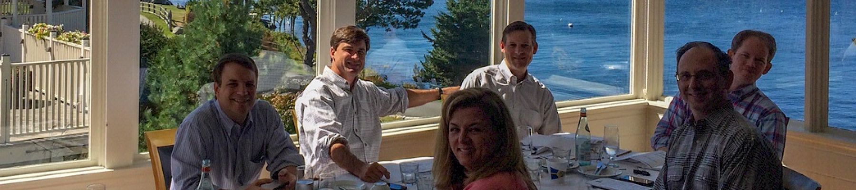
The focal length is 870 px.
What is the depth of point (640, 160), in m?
3.805
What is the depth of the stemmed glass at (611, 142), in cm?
381.2
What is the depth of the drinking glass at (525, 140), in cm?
398.8
